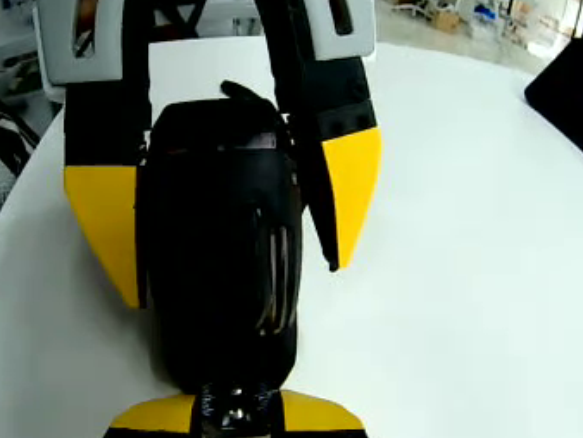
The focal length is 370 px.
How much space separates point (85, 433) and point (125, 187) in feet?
0.312

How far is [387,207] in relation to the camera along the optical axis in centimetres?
20.7

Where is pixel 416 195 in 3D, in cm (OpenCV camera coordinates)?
(7.8, -1.4, 21.8)

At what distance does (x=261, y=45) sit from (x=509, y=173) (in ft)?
1.051

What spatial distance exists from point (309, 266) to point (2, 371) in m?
0.151

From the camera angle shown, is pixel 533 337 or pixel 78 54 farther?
pixel 533 337

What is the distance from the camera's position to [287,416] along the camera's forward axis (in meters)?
0.087

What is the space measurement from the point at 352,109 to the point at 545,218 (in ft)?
0.678

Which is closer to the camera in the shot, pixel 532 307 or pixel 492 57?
pixel 532 307

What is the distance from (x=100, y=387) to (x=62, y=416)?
0.068ft

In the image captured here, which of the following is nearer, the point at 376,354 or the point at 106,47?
the point at 106,47

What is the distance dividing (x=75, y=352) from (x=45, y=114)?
137.9 centimetres

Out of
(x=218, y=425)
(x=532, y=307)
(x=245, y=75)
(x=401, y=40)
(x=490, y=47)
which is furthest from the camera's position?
(x=490, y=47)

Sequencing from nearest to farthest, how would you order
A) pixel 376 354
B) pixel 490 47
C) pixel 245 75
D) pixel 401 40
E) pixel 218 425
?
pixel 218 425, pixel 376 354, pixel 245 75, pixel 401 40, pixel 490 47

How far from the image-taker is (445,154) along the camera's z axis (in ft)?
0.844

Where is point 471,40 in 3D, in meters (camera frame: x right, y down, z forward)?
(2.015, -1.870, 3.270)

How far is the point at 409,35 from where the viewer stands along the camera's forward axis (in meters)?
2.984

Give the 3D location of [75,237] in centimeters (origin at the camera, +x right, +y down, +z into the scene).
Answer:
(-11.3, 1.0, 16.9)

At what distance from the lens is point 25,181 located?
0.196 m

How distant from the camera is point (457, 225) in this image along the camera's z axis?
0.204 meters

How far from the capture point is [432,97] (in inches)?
13.04

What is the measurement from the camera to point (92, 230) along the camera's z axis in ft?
0.310

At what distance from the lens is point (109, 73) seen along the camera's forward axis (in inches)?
3.31
